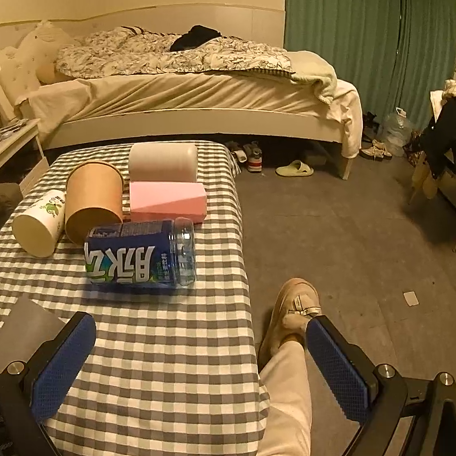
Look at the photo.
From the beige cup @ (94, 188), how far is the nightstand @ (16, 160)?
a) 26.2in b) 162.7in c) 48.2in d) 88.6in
c)
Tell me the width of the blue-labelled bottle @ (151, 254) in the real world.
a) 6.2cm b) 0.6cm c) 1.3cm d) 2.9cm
a)
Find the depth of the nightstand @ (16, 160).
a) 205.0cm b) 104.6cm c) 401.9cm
b)
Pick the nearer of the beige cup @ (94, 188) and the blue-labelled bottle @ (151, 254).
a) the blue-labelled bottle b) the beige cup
a)
